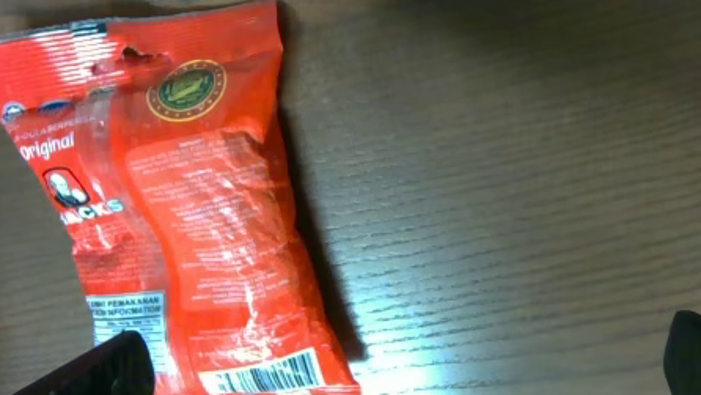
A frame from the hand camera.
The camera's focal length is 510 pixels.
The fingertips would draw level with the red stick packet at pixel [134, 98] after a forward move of 4.2 in.
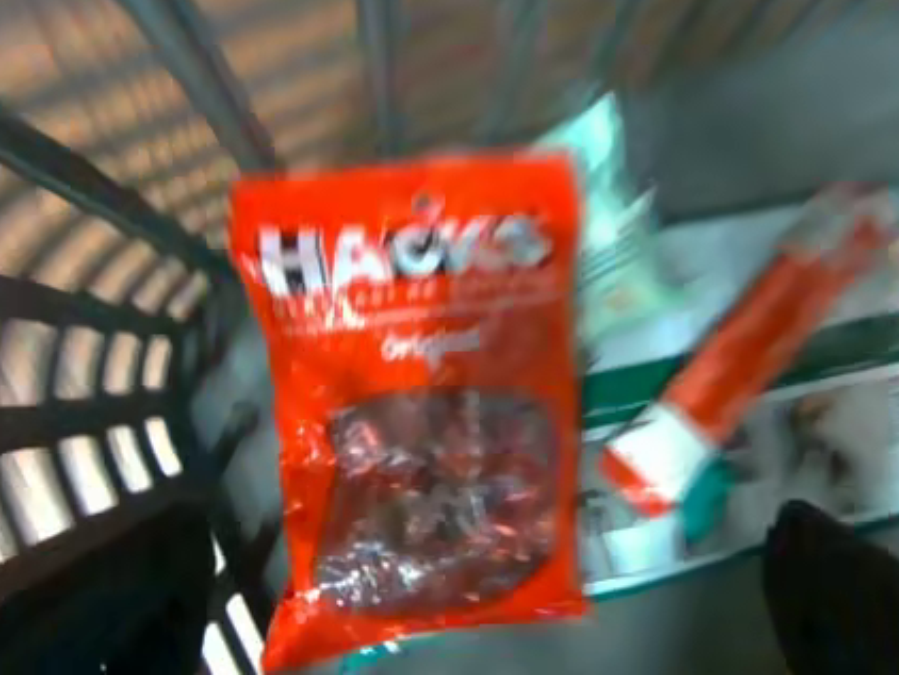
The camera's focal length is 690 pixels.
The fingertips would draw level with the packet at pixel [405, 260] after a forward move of 4.6 in.
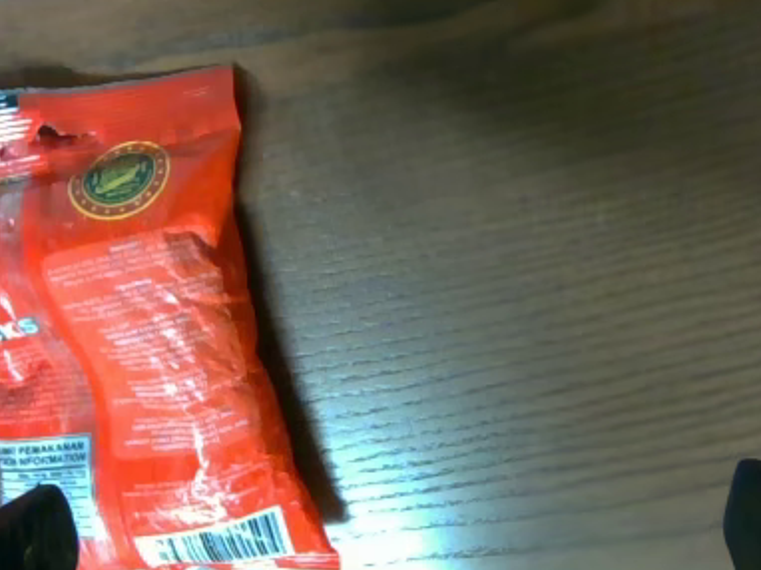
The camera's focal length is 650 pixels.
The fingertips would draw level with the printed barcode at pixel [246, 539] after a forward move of 2.9 in.
